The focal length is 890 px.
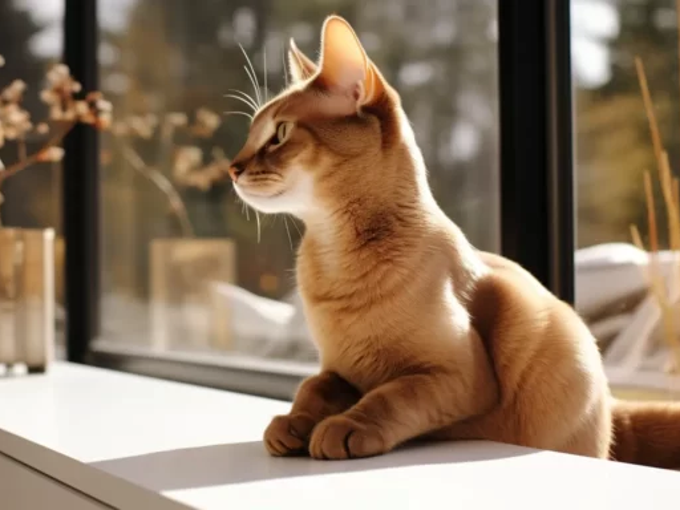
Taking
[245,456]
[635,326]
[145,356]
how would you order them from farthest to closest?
[145,356] > [635,326] > [245,456]

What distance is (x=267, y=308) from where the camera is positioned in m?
1.47

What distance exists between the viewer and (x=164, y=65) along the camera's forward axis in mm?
1755

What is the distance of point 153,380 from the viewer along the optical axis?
57.3 inches

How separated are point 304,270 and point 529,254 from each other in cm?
28

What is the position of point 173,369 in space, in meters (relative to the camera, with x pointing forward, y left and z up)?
(1.56, 0.29, -0.20)

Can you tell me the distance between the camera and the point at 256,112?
88 cm

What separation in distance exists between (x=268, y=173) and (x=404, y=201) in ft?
0.41

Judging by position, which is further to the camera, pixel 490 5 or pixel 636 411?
pixel 490 5

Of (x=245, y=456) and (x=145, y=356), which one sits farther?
(x=145, y=356)

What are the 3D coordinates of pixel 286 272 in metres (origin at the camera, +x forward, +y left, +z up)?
(1.36, 0.08, -0.03)

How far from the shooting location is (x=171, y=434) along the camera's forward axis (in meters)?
0.90

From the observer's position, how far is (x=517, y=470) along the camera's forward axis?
704mm

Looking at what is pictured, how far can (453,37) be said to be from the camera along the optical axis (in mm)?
1160

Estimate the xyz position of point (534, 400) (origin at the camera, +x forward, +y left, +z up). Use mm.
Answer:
(790, -169, -127)

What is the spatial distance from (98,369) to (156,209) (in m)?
0.35

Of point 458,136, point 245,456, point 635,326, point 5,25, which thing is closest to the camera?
point 245,456

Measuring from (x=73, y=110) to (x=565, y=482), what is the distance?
1.15m

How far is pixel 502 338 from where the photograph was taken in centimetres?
80

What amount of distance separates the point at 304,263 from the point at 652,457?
0.37m

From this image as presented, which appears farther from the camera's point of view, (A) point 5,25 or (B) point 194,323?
(A) point 5,25

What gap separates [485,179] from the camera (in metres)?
1.09

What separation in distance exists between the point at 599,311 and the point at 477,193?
0.71 ft
